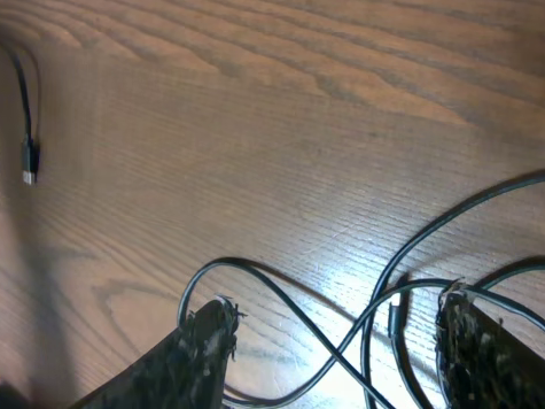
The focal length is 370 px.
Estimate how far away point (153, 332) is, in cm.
31.7
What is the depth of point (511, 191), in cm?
20.4
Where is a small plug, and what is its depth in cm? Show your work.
Position in the image: (29, 148)
Endpoints: (30, 138), (30, 184)
Size in pixels = 184 - 138 = 46 px
True size ≈ 4.6 cm
Distance = focal length · true size / size in pixels = 370 · 4.6 / 46 = 37.0 cm
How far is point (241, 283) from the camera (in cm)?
27.7
